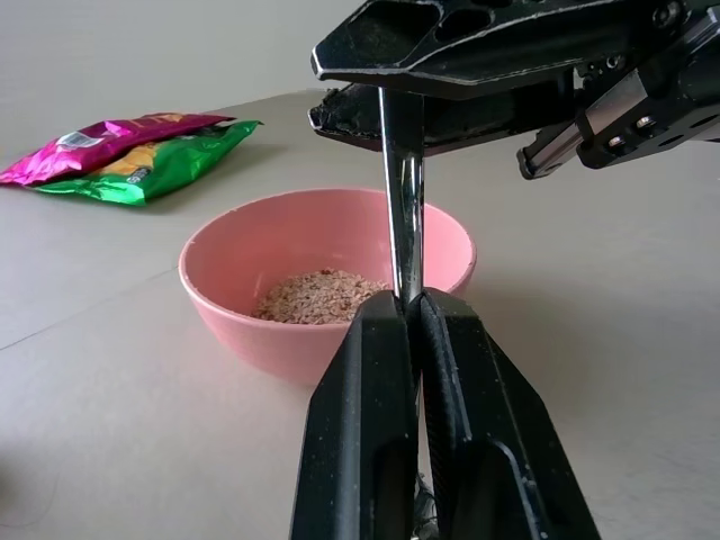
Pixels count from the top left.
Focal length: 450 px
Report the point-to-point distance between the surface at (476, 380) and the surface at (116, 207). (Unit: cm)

40.9

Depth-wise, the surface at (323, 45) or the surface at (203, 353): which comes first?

surface at (323, 45)

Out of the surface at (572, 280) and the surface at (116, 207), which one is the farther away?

surface at (116, 207)

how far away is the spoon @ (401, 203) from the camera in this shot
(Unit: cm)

10.0

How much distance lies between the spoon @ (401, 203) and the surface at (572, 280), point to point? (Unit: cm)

21.9

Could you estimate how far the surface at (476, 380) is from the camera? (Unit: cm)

6.4

